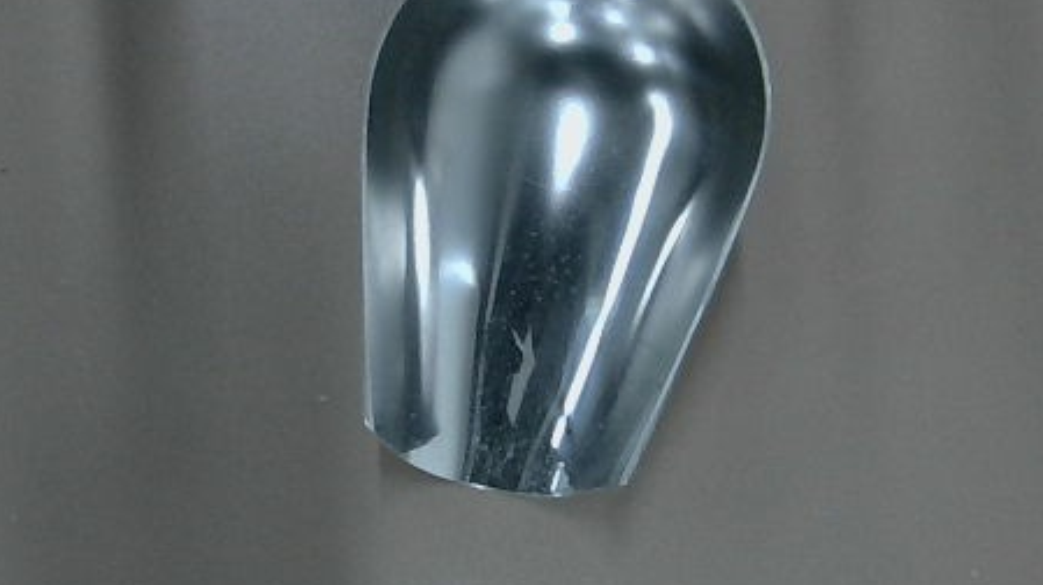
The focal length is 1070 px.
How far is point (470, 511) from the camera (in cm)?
29.7
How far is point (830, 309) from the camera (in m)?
0.298
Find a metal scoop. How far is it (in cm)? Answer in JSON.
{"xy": [567, 124], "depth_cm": 26.9}
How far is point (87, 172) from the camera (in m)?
0.303
